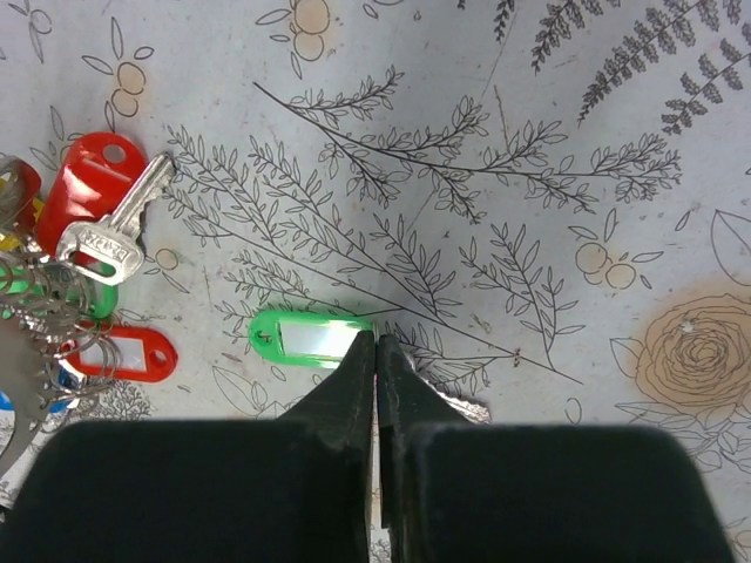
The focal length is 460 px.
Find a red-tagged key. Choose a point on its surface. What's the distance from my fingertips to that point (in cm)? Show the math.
Where the fingertips would meet: pixel (377, 344), depth ≈ 14.9 cm
Red-tagged key: pixel (102, 164), depth ≈ 14.4 cm
Ahead = object depth - fingertip depth = 14.4 - 14.9 = -0.5 cm
Right of the fingertips ≈ -8.7 cm
Down from the fingertips ≈ -5.7 cm
Distance = sqrt(ahead^2 + right^2 + down^2) = sqrt((-0.5)^2 + (-8.7)^2 + (-5.7)^2) = 10.4 cm
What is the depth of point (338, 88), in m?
0.130
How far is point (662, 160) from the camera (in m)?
0.122
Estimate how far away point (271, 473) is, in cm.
3.2
